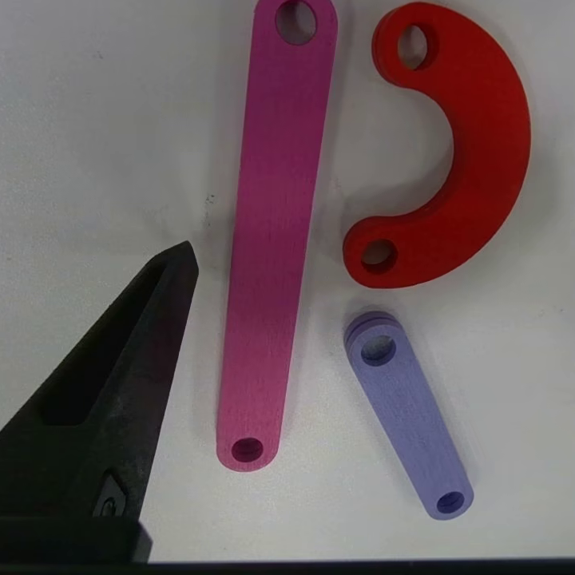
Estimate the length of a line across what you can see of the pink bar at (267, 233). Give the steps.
Physical size ≈ 1.8 cm
Edges: (234, 230), (307, 238)
Size in the image = √((307 - 234)² + (238 - 230)²) = 73 px
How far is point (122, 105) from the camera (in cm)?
11.4
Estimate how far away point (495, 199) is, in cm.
13.6
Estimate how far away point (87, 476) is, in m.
0.07
